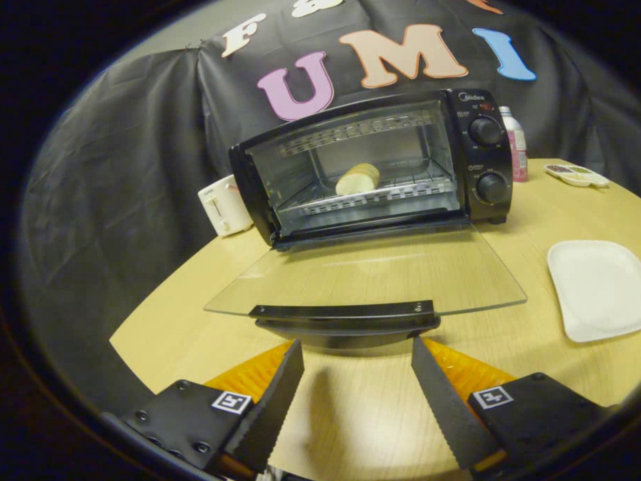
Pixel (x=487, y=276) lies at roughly 182 mm from the camera.
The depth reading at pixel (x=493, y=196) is 202 mm.
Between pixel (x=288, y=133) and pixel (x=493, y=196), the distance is 258 mm.
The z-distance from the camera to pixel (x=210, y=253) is 588 mm.
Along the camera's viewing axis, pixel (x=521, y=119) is 401 mm out.
